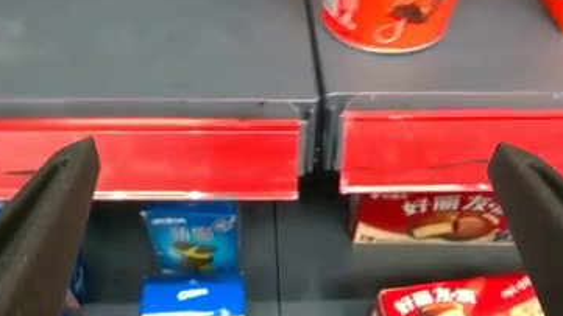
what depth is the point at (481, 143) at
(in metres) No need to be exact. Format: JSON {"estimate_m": 0.24}
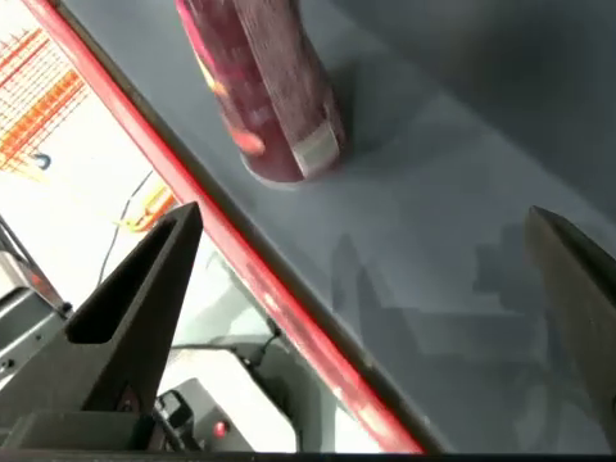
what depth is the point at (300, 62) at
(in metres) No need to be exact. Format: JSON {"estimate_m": 0.19}
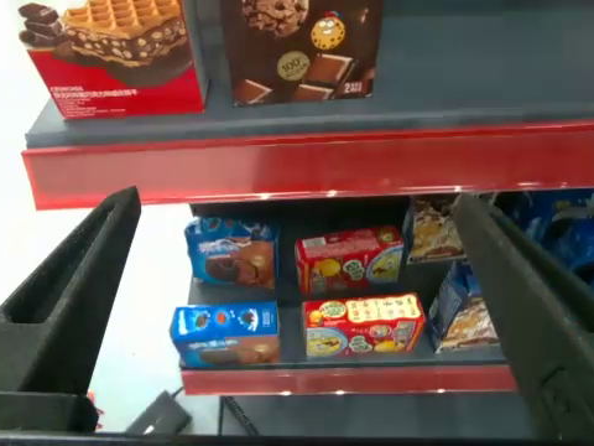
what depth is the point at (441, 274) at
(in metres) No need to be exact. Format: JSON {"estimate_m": 0.62}
